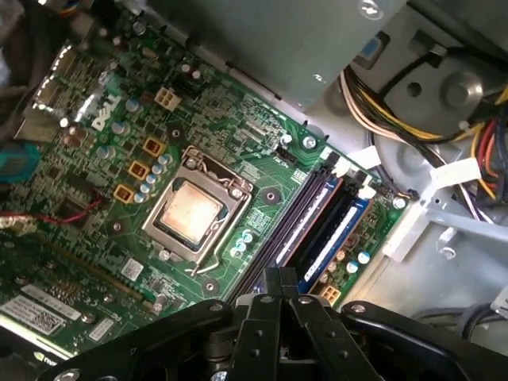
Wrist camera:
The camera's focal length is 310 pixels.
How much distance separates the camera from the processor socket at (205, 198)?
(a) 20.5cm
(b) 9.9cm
a
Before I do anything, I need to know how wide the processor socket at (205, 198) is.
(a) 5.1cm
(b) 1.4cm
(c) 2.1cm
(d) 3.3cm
a
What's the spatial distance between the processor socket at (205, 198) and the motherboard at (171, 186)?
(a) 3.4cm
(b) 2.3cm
b
